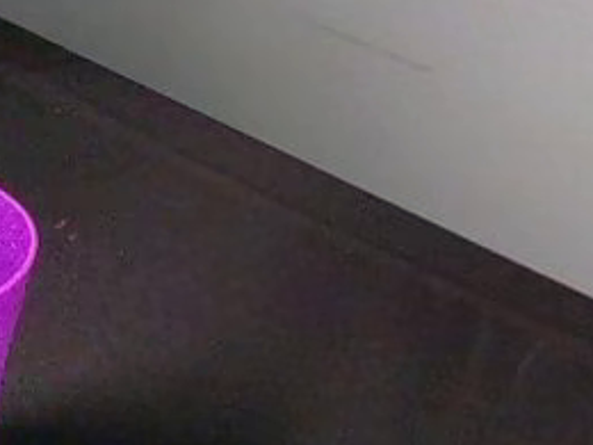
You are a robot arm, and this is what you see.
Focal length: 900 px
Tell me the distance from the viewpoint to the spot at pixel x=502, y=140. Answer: 72.6 centimeters.
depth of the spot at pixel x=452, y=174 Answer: 76.2 centimeters.
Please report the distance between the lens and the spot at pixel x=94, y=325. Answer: 34.5 centimeters.
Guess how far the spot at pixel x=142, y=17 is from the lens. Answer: 84.6 centimeters.
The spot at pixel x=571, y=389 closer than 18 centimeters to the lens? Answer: No.
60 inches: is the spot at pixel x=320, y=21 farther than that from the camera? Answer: No.
